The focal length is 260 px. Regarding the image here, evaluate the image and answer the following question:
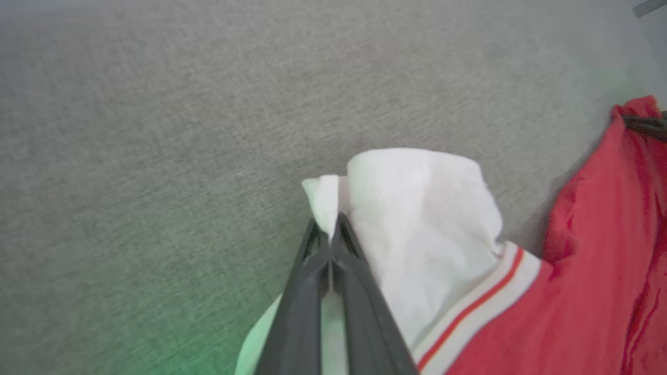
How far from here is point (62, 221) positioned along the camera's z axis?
105 millimetres

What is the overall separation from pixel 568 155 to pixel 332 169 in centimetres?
20.9

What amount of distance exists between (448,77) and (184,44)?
17.6 cm

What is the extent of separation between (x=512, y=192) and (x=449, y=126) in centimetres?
6.5

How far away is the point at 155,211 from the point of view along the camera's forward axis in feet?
0.379

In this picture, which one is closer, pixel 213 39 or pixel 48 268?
pixel 48 268

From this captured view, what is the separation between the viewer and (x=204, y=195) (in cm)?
12.3

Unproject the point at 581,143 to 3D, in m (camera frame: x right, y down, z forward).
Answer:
(0.223, -0.029, 0.223)

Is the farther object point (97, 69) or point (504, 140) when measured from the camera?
point (504, 140)

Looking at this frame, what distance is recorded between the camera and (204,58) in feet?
0.466

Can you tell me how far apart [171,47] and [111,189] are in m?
0.080

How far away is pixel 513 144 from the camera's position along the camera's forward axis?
0.193 metres

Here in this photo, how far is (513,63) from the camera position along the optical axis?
0.725ft

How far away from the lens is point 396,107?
17.1cm

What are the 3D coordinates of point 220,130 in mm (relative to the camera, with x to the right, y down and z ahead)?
(-58, -23, 134)

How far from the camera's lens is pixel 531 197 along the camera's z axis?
7.26 inches

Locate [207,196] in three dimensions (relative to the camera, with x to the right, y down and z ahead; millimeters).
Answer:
(-59, 10, 123)

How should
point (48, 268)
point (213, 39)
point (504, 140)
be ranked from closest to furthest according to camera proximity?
point (48, 268) → point (213, 39) → point (504, 140)

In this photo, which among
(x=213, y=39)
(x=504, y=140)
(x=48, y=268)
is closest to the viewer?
(x=48, y=268)

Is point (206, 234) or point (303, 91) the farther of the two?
point (303, 91)

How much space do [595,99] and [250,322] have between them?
364 mm

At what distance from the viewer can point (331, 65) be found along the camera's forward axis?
0.541ft
